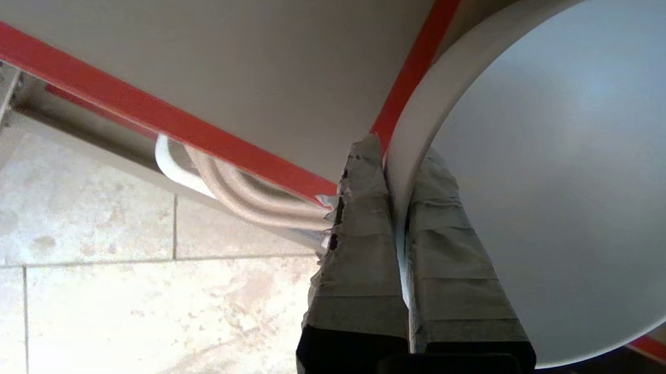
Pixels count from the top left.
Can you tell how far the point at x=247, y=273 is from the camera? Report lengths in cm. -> It's 65.9 cm away.
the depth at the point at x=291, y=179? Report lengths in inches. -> Its depth is about 5.7 in.
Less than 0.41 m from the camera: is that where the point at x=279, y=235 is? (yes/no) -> No
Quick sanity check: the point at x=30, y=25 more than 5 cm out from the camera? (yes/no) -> Yes
